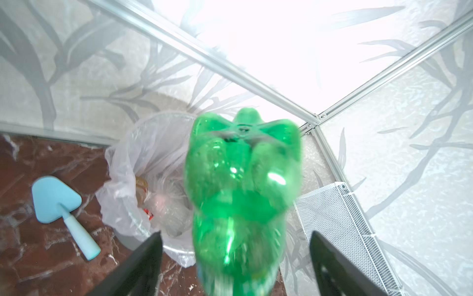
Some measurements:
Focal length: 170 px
How far must the jaws travel forward to reach the level of the bin at (x=120, y=166)? Answer in metres. Around 0.148 m forward.
What lateral offset separates the bin at (x=120, y=166) from the gripper's fingertips? Answer in metres. Should be 0.168 m to the left.
